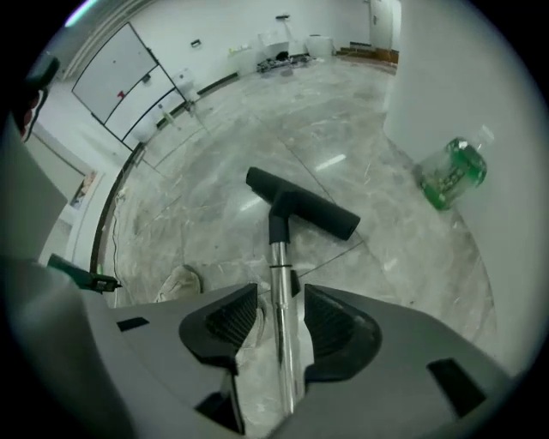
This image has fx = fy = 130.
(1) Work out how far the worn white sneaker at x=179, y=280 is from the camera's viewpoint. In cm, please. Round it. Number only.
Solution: 24
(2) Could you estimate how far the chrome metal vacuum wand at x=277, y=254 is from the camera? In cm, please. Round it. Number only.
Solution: 21
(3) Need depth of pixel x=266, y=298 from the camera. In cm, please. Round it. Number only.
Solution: 22
